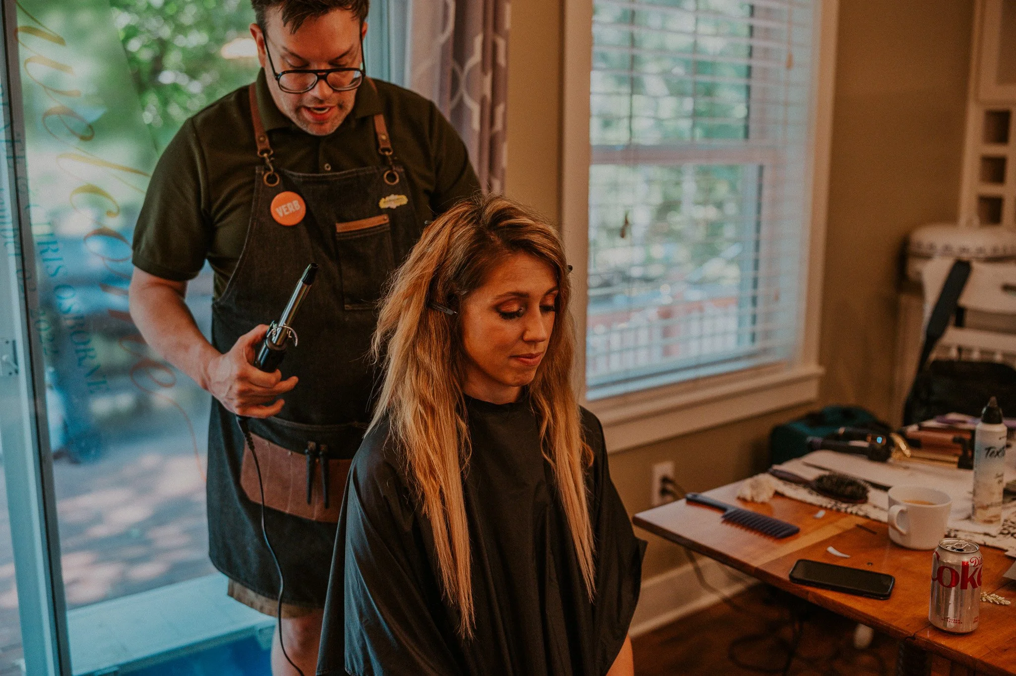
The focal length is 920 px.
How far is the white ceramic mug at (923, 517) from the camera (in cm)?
152.8
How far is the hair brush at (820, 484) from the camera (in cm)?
176.2
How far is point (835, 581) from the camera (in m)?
1.42
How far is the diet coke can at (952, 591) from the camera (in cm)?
127.0
